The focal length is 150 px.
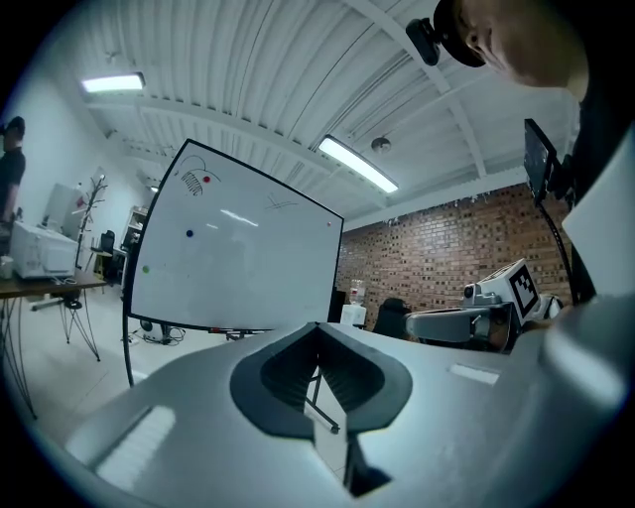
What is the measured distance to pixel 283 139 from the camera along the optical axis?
5.715 ft

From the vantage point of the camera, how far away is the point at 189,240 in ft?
1.840

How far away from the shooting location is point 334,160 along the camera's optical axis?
2.068 m

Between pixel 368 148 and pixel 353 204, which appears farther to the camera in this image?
pixel 353 204

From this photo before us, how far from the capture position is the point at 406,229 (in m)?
2.261

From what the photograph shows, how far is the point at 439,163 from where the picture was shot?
1593mm

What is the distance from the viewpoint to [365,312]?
2.426 meters

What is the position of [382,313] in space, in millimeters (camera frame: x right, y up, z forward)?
(965, -934, 2071)

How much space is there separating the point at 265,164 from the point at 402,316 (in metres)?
3.218

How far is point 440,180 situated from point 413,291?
5.836 ft

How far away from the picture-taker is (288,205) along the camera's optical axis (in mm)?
912

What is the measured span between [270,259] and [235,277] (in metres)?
0.213

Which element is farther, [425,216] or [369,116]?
[425,216]

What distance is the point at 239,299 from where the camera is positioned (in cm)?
69.8

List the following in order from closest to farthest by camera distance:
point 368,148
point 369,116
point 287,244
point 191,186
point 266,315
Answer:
point 191,186 → point 266,315 → point 287,244 → point 369,116 → point 368,148

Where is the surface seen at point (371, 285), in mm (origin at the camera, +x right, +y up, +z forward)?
(963, -617, 2601)

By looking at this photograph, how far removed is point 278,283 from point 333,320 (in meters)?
2.196

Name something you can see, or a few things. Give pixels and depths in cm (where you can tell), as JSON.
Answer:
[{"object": "blue magnet", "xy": [189, 233], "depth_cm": 56.2}, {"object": "whiteboard", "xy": [249, 268], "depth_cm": 74.5}, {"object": "green magnet", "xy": [147, 268]}, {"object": "red magnet", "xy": [206, 181], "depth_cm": 60.9}]
